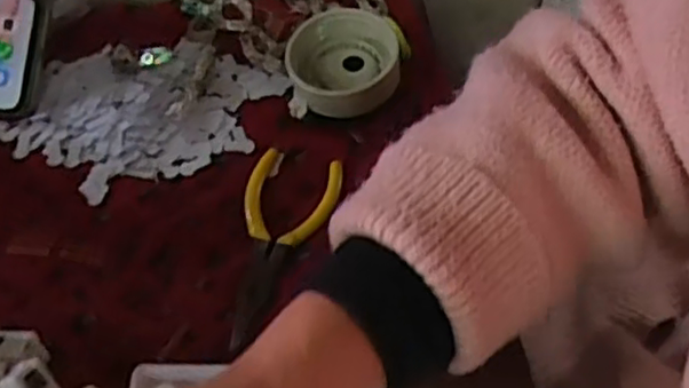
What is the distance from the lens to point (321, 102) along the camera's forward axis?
43.4cm

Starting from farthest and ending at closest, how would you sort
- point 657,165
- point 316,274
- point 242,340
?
point 316,274
point 242,340
point 657,165

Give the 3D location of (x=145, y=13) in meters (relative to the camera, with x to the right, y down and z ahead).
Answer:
(-0.134, -0.123, 0.521)

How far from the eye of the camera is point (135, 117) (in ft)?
1.503

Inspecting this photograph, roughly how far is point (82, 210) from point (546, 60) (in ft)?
0.866

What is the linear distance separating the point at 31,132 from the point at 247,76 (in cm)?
13.0

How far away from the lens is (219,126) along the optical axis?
45.8 centimetres

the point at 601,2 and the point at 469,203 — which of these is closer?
the point at 469,203

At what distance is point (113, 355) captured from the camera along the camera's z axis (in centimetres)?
36.8

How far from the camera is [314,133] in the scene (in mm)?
450

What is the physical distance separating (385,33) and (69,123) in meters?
0.194

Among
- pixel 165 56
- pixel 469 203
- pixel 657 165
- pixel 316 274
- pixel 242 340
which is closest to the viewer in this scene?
pixel 469 203

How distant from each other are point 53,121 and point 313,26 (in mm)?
164

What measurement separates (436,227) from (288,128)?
0.626 feet

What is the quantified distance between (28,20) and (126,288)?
187 millimetres

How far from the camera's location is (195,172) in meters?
0.440

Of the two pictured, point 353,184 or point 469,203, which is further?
point 353,184

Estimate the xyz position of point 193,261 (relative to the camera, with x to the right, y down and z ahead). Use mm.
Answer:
(-80, 36, 411)

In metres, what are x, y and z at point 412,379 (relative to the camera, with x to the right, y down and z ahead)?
(0.039, 0.107, 0.436)

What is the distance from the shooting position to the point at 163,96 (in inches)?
18.33

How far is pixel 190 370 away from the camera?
1.152 feet

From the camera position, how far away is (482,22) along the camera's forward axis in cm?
61.7

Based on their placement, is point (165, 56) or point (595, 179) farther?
point (165, 56)
